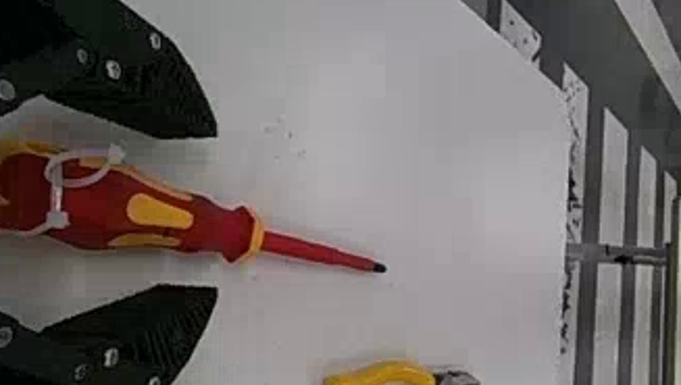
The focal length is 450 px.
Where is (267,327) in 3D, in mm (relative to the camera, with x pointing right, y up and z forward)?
(-36, -67, 223)

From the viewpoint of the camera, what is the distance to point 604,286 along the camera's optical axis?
2.857 metres

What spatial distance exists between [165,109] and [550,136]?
1.384 feet

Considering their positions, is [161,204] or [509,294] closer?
[161,204]

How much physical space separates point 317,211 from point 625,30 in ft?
12.892

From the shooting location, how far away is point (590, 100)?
8.925 feet

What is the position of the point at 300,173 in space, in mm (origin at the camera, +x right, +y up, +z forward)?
(-21, 10, 242)

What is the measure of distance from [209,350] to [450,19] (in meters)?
0.288

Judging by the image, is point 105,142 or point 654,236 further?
point 654,236

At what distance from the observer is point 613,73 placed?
306.6 cm

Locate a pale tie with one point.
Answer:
(57, 217)

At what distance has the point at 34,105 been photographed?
6.46 inches

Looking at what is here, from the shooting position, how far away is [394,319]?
0.288m

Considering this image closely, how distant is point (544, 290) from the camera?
0.446 metres

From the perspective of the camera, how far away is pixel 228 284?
8.26 inches

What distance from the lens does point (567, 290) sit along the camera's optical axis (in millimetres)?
2390

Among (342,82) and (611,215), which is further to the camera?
(611,215)

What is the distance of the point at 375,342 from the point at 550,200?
28.6 cm
